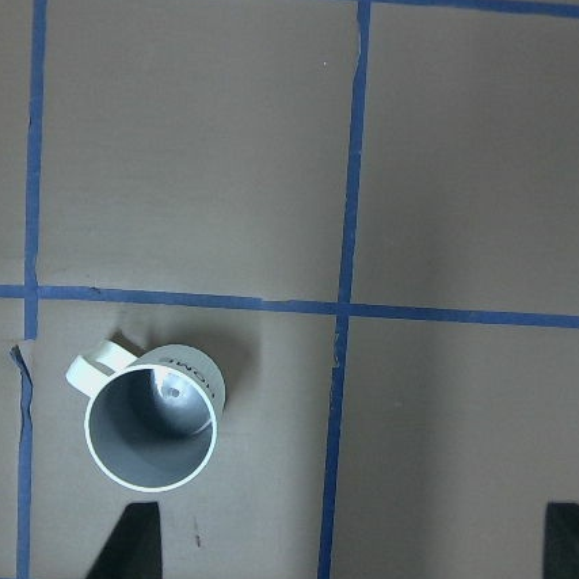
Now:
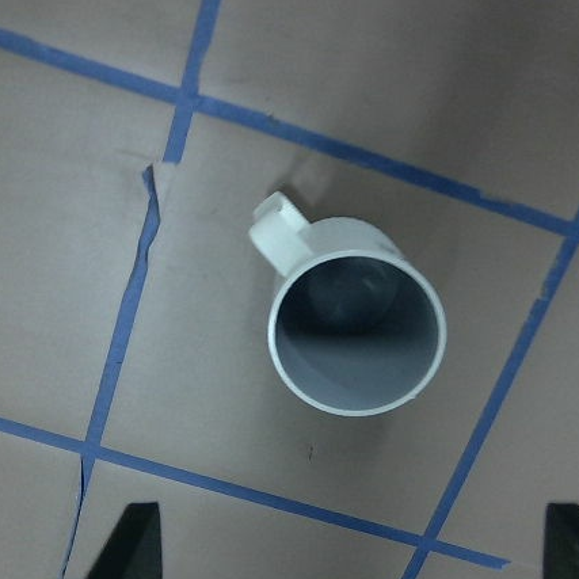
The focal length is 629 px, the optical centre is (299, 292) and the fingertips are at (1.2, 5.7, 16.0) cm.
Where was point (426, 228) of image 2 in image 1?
[230, 336]
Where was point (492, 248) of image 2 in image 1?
[285, 338]
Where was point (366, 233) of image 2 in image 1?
[164, 353]
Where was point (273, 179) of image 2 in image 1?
[107, 331]
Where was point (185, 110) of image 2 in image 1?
[31, 299]
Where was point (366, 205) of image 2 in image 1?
[181, 332]
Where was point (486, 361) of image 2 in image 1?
[312, 426]
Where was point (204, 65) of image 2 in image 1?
[37, 265]
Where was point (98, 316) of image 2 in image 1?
[3, 471]
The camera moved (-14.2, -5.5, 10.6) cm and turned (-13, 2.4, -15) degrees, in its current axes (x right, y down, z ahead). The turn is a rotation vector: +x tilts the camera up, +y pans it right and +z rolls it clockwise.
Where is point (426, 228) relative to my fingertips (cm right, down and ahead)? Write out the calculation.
Match in image 1: (230, 336)
Lens distortion: small
Corrected for the turn = (230, 336) rotated by (13, -2.4, 15) degrees = (212, 170)
Disparity in x = 212 - 426 = -214 px
Pixels from centre = 212 - 299 = -87 px
Depth = (focal length · move right - pixels from centre · move ahead) / disparity = (629 · (-14.2) - (-87) · 10.6) / (-214) = (-8931.8 - (-922.2)) / (-214) = -8009.6 / (-214) = 37.4 cm
Right of the camera = (x - centre x) · depth / focal length = (426 - 299) · 37.4 / 629 = 7.6 cm
Down from the camera = (y - centre y) · depth / focal length = (228 - 292) · 37.4 / 629 = -3.8 cm
From the fingertips = (right, down, depth) - fingertips = (7.6, -3.8, 37.4) - (1.2, 5.7, 16.0) = (6.4, -9.5, 21.4) cm
Between the fingers? no
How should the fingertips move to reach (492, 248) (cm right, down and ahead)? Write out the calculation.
Match in image 1: (285, 338)
Lens distortion: small
Corrected for the turn = (285, 338) rotated by (13, -2.4, 15) degrees = (266, 187)
Disparity in x = 266 - 492 = -226 px
Pixels from centre = 266 - 299 = -33 px
Depth = (focal length · move right - pixels from centre · move ahead) / disparity = (629 · (-14.2) - (-33) · 10.6) / (-226) = (-8931.8 - (-349.8)) / (-226) = -8582 / (-226) = 38.0 cm
Right of the camera = (x - centre x) · depth / focal length = (492 - 299) · 38.0 / 629 = 11.7 cm
Down from the camera = (y - centre y) · depth / focal length = (248 - 292) · 38.0 / 629 = -2.7 cm
From the fingertips = (right, down, depth) - fingertips = (11.7, -2.7, 38.0) - (1.2, 5.7, 16.0) = (10.5, -8.4, 22.0) cm
Between the fingers? no
